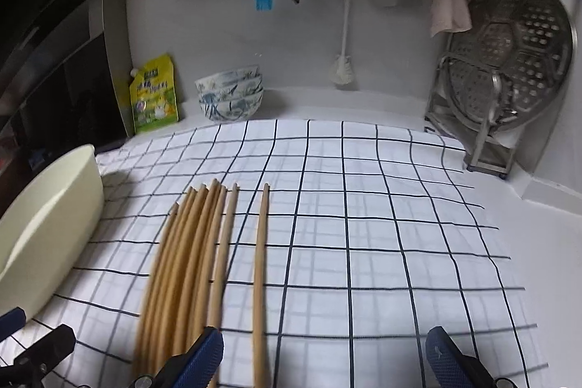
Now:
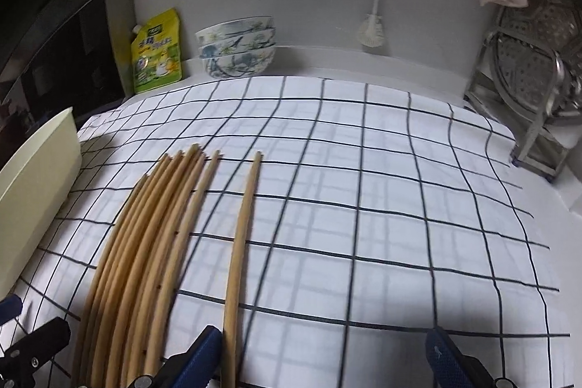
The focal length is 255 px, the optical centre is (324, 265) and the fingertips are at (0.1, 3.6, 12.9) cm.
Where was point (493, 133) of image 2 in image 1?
[446, 148]
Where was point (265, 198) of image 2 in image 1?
[277, 216]
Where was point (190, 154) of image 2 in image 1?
[213, 187]
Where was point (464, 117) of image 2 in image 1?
[422, 138]
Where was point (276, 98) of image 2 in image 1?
[271, 139]
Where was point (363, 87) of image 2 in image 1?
[340, 124]
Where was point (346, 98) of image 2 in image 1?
[326, 135]
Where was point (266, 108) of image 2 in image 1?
[264, 148]
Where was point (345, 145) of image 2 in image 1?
[331, 173]
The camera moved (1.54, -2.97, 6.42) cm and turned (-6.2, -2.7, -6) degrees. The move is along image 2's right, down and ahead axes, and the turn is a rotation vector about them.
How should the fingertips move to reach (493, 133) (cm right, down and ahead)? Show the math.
Match in image 1: (446, 148)
Lens distortion: too large to triangulate
Depth ~ 20.4 cm
Right of the camera ~ 18.5 cm
Down from the camera ~ -14.4 cm
Offset = (right, down, depth) - fingertips = (18.5, -14.4, 20.4) - (0.1, 3.6, 12.9) = (18.4, -18.0, 7.5) cm
Would the fingertips close on that exact spot? no
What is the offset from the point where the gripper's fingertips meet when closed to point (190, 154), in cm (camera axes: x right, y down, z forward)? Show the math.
Match in image 1: (213, 187)
Lens distortion: too large to triangulate
Depth ~ 18.1 cm
Right of the camera ~ -11.6 cm
Down from the camera ~ -9.5 cm
Offset = (right, down, depth) - fingertips = (-11.6, -9.5, 18.1) - (0.1, 3.6, 12.9) = (-11.7, -13.1, 5.2) cm
Would the fingertips close on that exact spot? no
